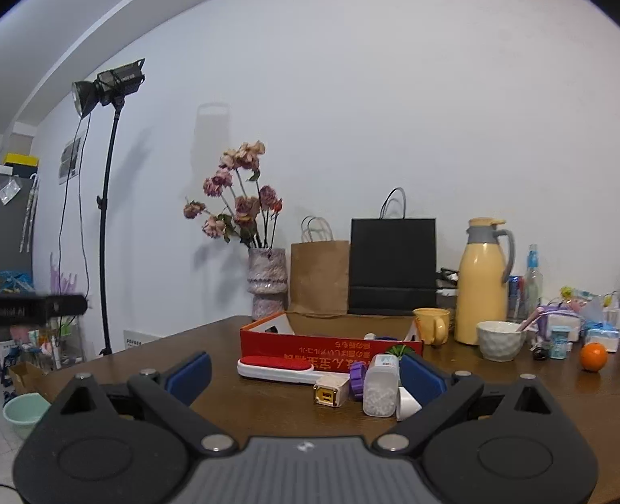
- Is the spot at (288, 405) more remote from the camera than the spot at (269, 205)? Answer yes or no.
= No
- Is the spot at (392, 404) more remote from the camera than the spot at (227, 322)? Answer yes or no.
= No
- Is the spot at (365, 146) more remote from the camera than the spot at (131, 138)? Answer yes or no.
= No
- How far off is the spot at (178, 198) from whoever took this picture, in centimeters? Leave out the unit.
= 122.2
